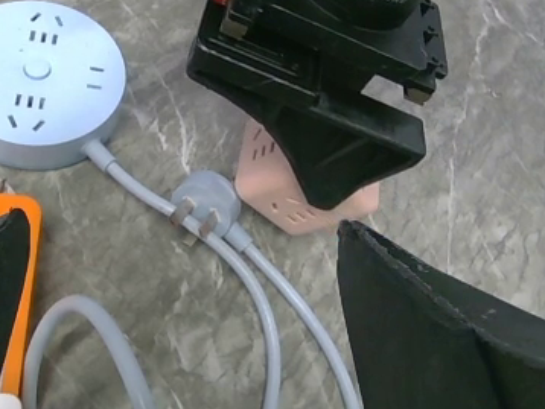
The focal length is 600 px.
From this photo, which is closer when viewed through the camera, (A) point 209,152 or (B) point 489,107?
(A) point 209,152

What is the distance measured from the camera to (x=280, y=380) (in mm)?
326

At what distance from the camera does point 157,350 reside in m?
0.309

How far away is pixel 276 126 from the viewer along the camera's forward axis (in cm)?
24.8

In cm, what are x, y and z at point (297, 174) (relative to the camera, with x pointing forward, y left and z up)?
(28.0, -1.1, 1.4)

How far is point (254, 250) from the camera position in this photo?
1.108ft

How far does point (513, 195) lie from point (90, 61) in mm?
304

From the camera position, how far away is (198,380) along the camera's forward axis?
310 mm

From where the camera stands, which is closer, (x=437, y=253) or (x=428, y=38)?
(x=428, y=38)

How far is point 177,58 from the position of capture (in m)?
0.390

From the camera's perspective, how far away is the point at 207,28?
0.703ft

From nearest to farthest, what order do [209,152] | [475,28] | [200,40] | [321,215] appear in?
[200,40] → [321,215] → [209,152] → [475,28]

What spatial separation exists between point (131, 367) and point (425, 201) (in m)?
0.264

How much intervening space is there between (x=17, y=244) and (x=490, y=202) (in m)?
0.361

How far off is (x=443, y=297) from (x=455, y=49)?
0.430 metres

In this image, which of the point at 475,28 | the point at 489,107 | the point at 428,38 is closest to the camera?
the point at 428,38

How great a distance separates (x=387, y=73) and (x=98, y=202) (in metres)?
0.180

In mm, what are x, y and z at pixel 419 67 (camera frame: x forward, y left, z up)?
(228, -55, 52)

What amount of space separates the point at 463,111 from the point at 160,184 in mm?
243

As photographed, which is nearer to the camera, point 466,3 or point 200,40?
point 200,40

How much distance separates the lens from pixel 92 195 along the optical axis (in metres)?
0.330

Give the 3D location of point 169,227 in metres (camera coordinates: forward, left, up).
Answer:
(0.339, 0.059, -0.013)

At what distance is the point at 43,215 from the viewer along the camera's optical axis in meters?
0.316
